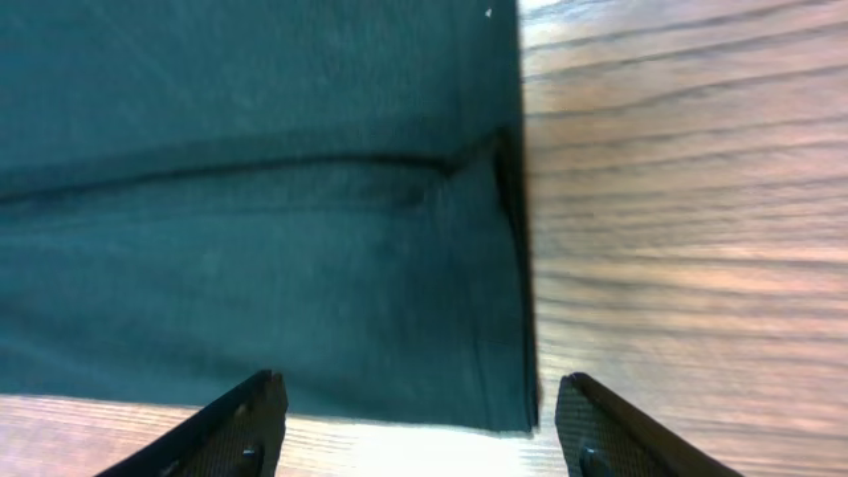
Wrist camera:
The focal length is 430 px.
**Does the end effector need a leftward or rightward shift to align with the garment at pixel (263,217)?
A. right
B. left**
B.

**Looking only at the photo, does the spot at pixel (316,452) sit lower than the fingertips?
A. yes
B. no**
A.

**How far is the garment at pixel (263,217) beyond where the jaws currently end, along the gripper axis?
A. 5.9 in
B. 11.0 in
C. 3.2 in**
C.

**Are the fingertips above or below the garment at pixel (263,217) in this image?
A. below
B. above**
A.

